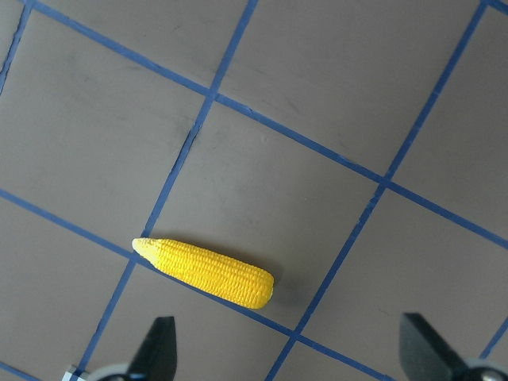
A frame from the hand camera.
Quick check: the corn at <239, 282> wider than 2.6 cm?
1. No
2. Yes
2.
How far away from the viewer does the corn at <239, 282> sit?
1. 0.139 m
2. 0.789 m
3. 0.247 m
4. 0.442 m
4.
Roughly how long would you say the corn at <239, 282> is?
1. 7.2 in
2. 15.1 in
1.
